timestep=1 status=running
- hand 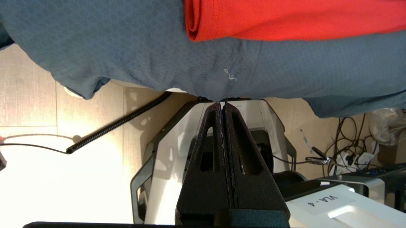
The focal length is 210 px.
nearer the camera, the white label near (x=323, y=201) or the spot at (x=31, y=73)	white label near (x=323, y=201)
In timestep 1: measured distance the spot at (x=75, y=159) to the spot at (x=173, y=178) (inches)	14.6
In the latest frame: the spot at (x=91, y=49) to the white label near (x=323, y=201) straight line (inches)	15.9
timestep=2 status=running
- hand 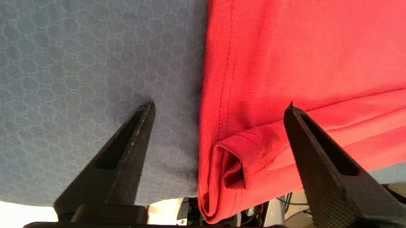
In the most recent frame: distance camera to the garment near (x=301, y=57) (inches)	5.5
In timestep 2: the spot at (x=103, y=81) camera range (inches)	4.2
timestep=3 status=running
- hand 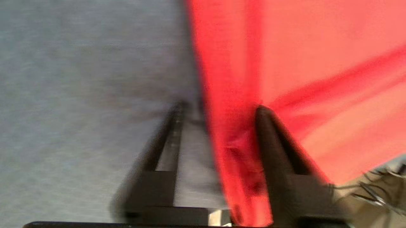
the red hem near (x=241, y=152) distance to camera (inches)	4.5
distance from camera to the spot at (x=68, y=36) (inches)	3.6
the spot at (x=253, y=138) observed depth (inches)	4.5
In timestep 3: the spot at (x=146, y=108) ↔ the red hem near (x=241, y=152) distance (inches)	2.2
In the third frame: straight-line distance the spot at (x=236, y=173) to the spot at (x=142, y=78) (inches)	2.9
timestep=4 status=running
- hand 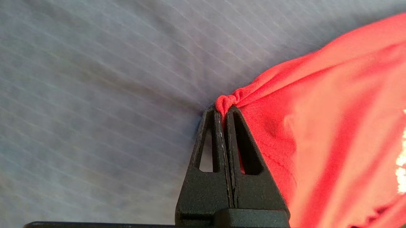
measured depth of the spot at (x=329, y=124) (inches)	6.2
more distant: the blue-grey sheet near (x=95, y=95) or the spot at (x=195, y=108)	spot at (x=195, y=108)
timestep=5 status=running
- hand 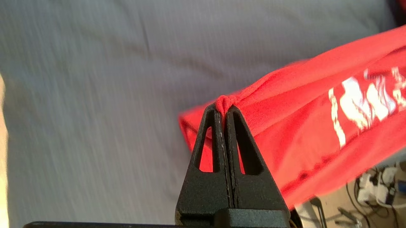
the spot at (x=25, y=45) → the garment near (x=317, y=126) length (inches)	11.7
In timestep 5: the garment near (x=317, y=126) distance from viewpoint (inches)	9.7
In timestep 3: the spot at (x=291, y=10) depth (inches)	4.2
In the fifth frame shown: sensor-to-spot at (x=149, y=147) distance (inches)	7.3
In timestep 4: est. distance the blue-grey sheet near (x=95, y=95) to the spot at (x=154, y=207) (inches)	2.7
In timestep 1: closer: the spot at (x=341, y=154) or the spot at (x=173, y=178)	spot at (x=173, y=178)
